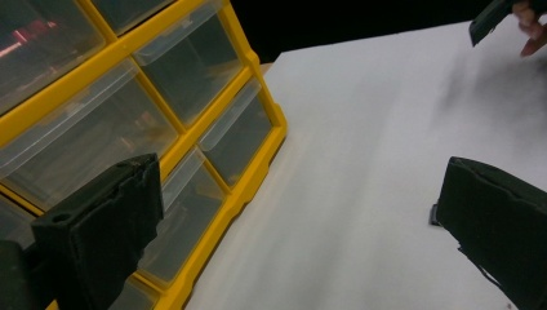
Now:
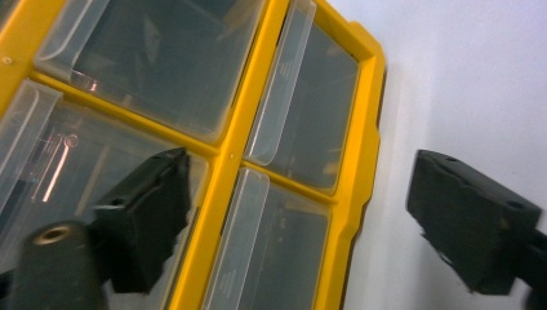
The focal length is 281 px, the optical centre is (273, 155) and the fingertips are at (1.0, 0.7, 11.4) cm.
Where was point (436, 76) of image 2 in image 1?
[306, 149]
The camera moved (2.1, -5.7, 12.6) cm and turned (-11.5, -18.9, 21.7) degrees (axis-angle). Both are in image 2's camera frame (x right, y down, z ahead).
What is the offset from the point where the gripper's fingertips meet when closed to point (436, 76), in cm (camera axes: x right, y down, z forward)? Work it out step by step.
In image 1: (306, 149)
Lens distortion: small
Without the rotation = (306, 149) rotated by (11.5, 18.9, -21.7) degrees = (391, 56)
Parallax in x = 391 − 436 = -45 px
Pixels from centre = 391 − 273 = 118 px
Depth = (focal length × move right − pixels from centre × move ahead) ÷ parallax = (281 × 2.1 − 118 × 12.6) ÷ (-45) = (590.1 − 1486.8) ÷ (-45) = -896.7 ÷ (-45) = 19.9 cm
Right of the camera = (x − centre x) × depth ÷ focal length = (436 − 273) × 19.9 ÷ 281 = 11.5 cm
Down from the camera = (y − centre y) × depth ÷ focal length = (76 − 155) × 19.9 ÷ 281 = -5.6 cm
Offset = (right, down, depth) − fingertips = (11.5, -5.6, 19.9) − (1.0, 0.7, 11.4) = (10.5, -6.3, 8.5) cm
Between the fingers? no
